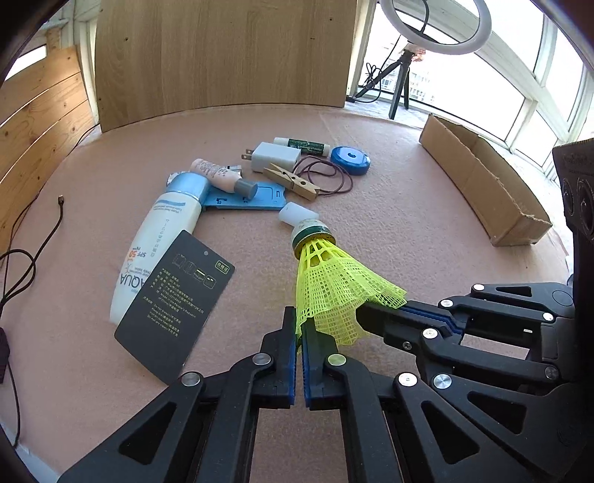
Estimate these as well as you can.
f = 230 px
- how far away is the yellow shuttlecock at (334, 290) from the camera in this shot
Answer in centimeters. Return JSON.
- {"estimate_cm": 11.2}
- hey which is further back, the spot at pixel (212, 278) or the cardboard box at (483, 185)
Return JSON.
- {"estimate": "cardboard box at (483, 185)"}
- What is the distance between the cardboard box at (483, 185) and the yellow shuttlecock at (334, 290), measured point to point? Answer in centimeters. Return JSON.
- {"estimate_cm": 28.2}
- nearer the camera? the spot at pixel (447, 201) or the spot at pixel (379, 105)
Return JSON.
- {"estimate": "spot at pixel (447, 201)"}
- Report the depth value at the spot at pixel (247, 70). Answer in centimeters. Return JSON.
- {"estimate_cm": 32.7}
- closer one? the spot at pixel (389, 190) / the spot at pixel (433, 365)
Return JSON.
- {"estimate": "spot at pixel (433, 365)"}
